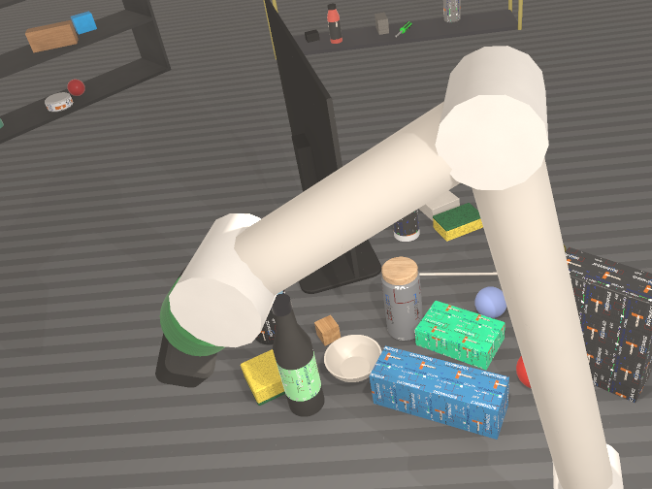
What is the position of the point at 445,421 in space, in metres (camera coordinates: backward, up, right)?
(-0.982, -0.274, 0.185)

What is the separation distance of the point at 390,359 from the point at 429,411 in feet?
0.328

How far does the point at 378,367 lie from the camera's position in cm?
100.8

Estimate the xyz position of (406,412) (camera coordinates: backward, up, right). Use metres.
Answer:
(-1.015, -0.269, 0.128)

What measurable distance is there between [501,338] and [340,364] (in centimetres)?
28.1

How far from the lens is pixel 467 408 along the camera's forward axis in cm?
93.9

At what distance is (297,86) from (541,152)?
78.8 centimetres

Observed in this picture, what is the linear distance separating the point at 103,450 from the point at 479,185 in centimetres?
85.7

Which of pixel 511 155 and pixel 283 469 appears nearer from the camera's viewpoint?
pixel 511 155

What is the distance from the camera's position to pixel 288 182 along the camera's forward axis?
5.317 feet

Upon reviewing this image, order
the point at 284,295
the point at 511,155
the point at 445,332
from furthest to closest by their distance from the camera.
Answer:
the point at 445,332 → the point at 284,295 → the point at 511,155

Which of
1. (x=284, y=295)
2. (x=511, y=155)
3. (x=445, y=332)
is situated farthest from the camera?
(x=445, y=332)

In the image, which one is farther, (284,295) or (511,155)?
(284,295)

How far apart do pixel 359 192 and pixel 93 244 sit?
1.223 metres

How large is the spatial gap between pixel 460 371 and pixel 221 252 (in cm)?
60.4

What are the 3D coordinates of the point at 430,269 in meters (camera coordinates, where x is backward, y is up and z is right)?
(-1.280, -0.050, 0.210)

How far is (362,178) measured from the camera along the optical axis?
0.449 metres

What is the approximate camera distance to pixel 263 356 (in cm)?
110.9

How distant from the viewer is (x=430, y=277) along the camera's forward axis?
126.2 cm

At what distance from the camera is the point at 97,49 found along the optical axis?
8.733 ft

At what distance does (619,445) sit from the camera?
2.998 feet

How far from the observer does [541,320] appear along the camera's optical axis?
0.519m

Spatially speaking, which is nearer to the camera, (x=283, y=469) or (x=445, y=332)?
(x=283, y=469)
